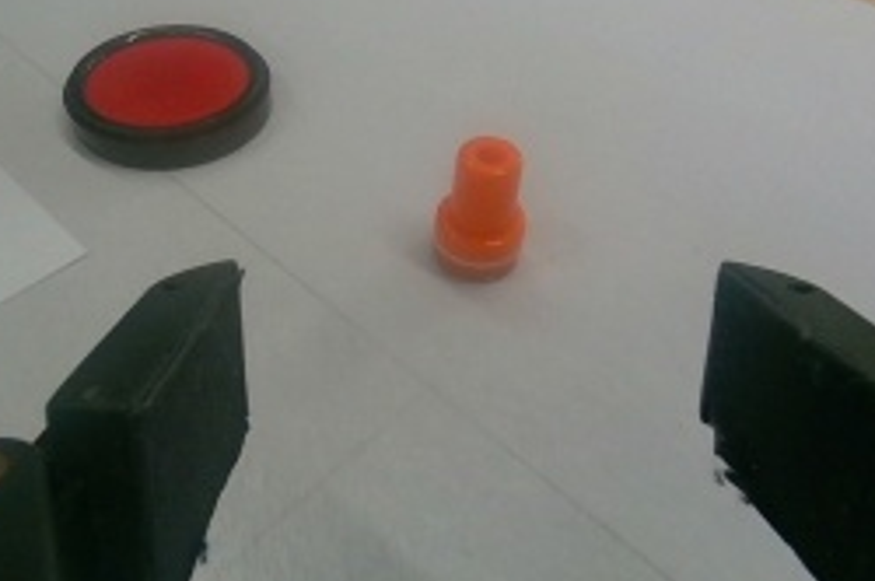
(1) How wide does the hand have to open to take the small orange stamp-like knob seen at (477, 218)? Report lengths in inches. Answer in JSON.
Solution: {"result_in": 0.9}
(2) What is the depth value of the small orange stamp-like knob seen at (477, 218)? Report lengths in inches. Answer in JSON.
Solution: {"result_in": 8.2}
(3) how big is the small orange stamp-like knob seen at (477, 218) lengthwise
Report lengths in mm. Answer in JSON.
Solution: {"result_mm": 39}
